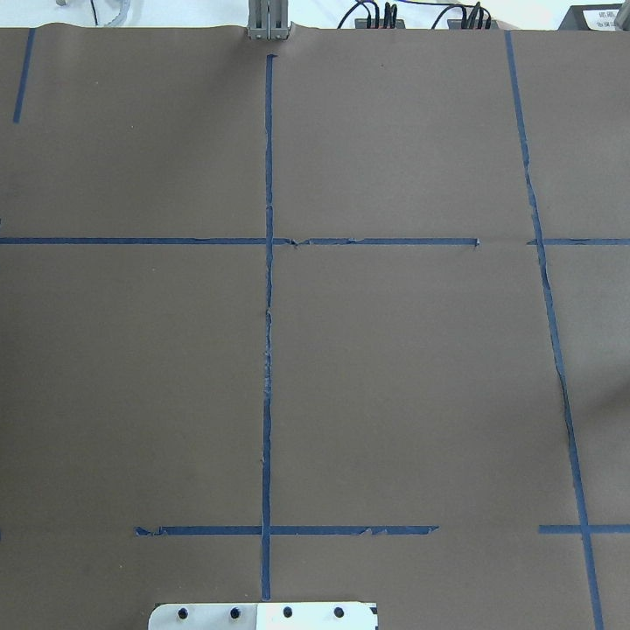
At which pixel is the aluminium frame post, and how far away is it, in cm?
(267, 19), 99.2 cm
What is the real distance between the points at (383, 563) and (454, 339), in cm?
31.1
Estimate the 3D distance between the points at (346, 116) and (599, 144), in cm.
40.2
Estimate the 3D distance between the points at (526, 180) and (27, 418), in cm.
79.6
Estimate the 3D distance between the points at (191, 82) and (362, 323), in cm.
48.8
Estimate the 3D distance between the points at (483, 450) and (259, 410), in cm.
29.5
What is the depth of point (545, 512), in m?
0.764
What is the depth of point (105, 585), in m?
0.733
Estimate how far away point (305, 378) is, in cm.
82.6
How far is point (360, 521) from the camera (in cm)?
75.9
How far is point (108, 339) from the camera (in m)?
0.840
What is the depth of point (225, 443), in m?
0.792
